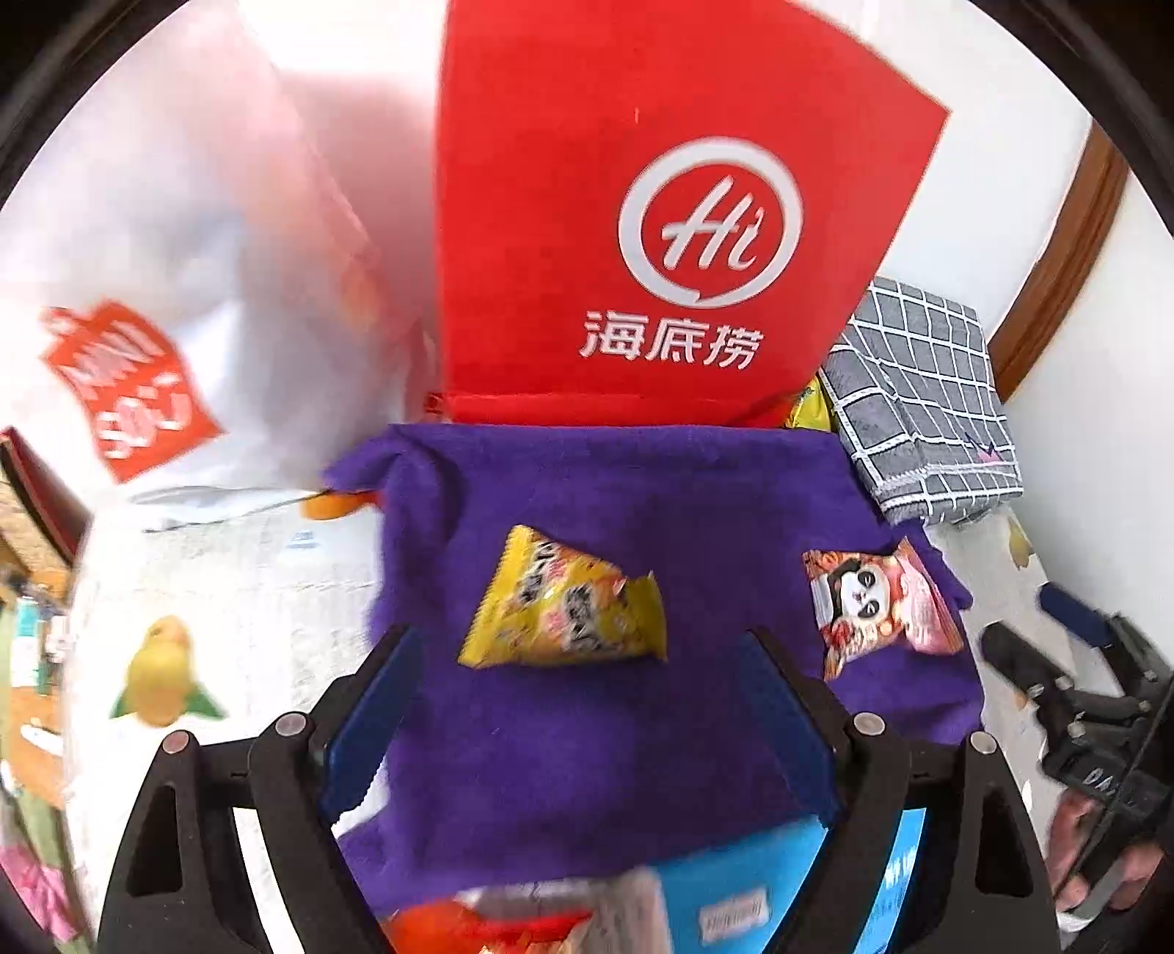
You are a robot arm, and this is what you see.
pos of the yellow packet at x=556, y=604 relative to cam, x right, y down, z forward, in meters Answer: (-0.009, 0.037, 0.176)
